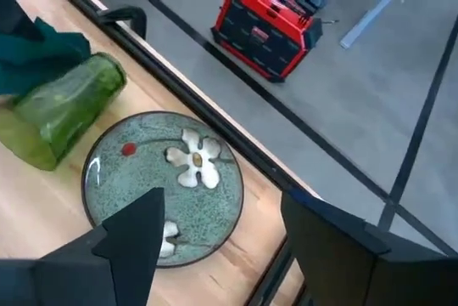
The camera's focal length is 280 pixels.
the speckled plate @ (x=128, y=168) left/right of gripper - Left.
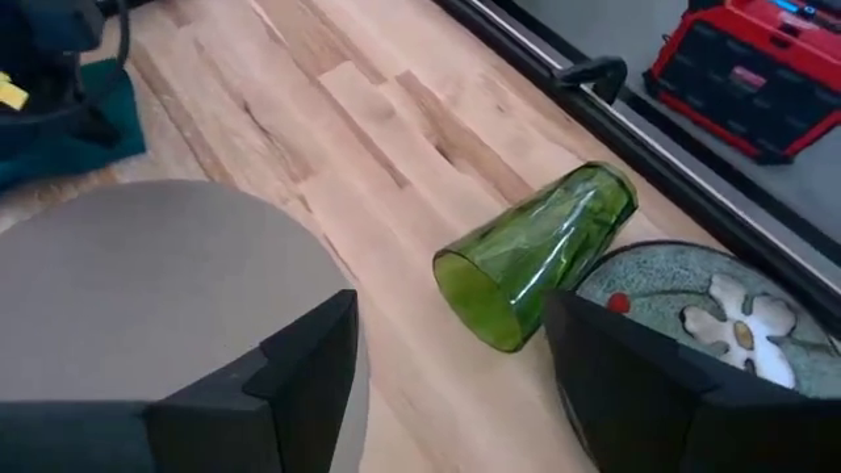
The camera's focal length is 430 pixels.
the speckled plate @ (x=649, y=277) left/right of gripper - Right.
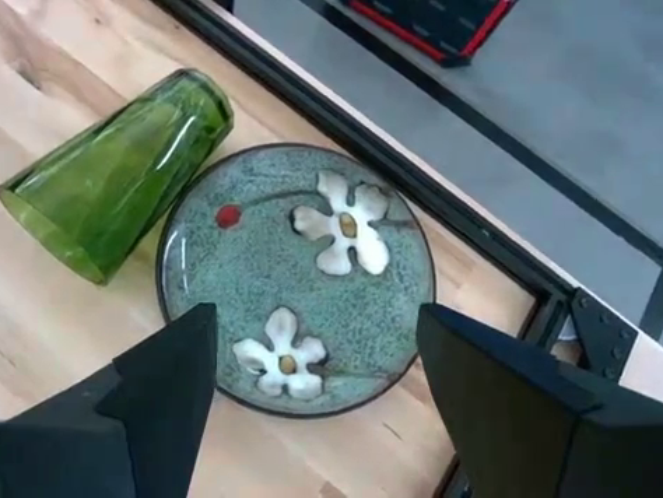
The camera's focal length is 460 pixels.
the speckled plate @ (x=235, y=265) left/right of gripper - Left.
